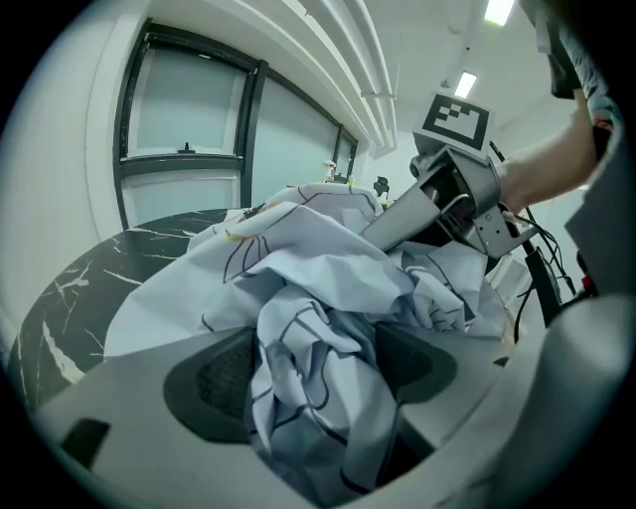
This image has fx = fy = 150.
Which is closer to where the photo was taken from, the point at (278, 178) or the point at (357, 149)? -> the point at (278, 178)
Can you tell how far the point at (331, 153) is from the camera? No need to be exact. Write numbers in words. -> two hundred fourteen centimetres
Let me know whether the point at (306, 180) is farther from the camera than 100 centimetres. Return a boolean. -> true
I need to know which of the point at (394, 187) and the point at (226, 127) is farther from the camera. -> the point at (394, 187)
